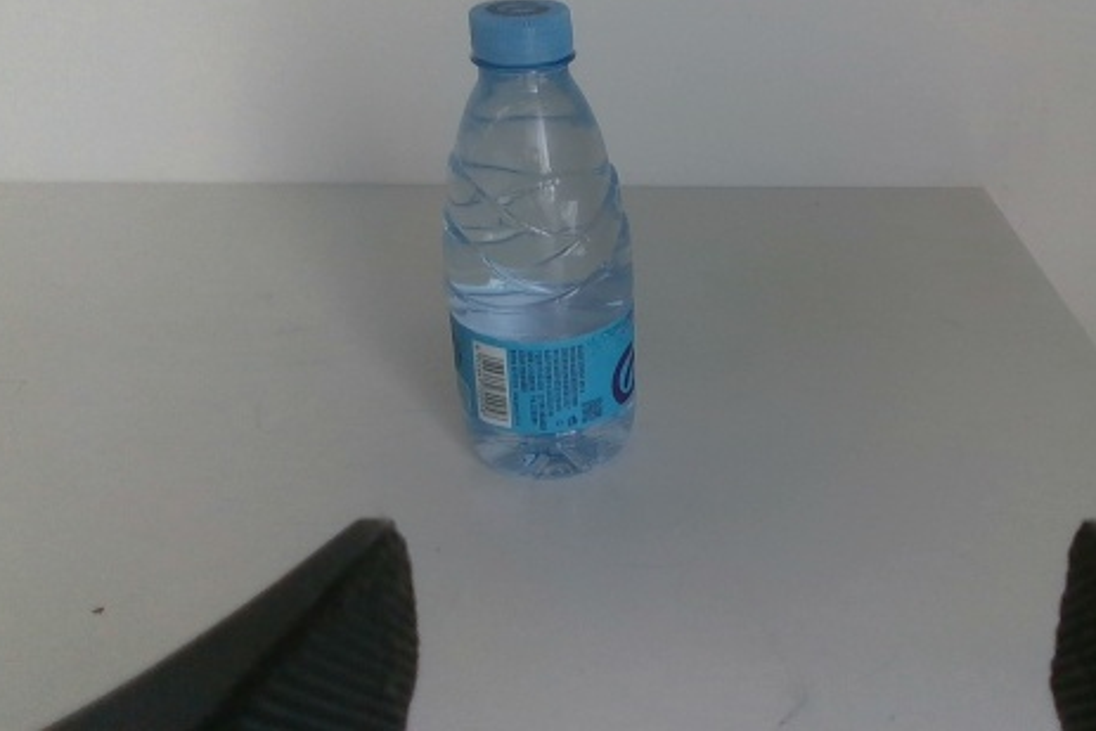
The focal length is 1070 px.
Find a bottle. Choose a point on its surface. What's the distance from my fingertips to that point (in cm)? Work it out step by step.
Where the fingertips would meet: pixel (746, 589), depth ≈ 11.9 cm
Bottle: pixel (536, 223), depth ≈ 35.0 cm
Forward = object depth − fingertip depth = 35.0 − 11.9 = 23.1 cm
Right of the fingertips ≈ -5.6 cm
Down from the fingertips ≈ -5.8 cm
Total distance = √(forward² + right² + down²) = √(23.1² + (-5.6)² + (-5.8)²) = 24.5 cm
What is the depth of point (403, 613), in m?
0.113
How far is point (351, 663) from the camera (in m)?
0.098
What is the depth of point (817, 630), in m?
0.347
